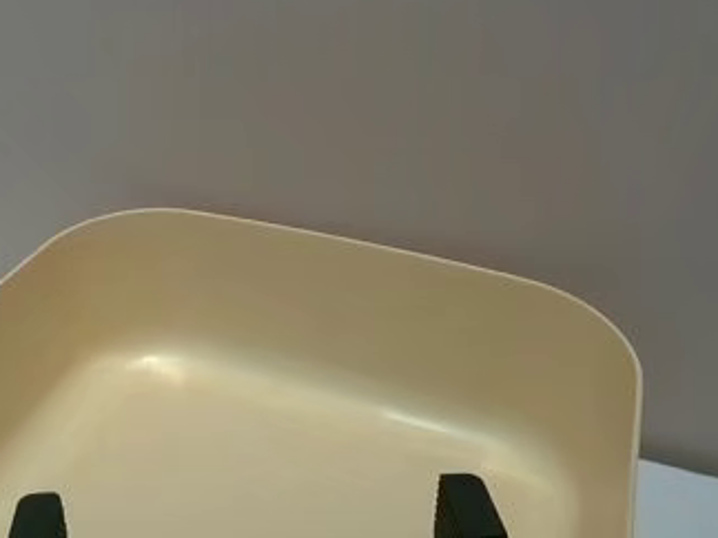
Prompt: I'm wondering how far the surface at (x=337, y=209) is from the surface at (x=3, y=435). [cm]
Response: 16.7 cm

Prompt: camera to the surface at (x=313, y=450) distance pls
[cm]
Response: 37.4 cm

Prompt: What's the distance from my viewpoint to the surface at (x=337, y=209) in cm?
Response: 36.5 cm

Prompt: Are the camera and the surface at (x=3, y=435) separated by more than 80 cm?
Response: no

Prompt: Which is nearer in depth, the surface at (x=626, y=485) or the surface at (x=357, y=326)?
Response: the surface at (x=626, y=485)

